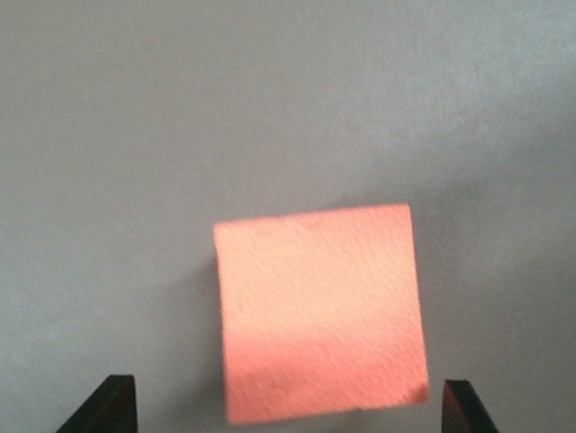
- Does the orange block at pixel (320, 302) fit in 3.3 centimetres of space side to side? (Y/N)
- N
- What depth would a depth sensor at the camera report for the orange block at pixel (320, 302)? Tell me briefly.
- The orange block at pixel (320, 302) appears at a camera distance of 15.2 centimetres.
